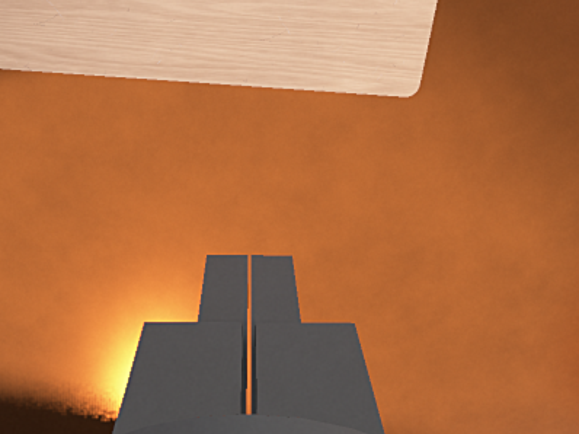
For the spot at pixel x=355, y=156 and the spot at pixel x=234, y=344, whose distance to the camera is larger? The spot at pixel x=355, y=156.
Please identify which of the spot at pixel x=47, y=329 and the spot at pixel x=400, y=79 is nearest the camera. The spot at pixel x=400, y=79.
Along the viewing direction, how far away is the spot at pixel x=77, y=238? 0.456 m.
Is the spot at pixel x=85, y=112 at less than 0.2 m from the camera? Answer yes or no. No.
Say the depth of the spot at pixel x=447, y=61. 0.410 m.
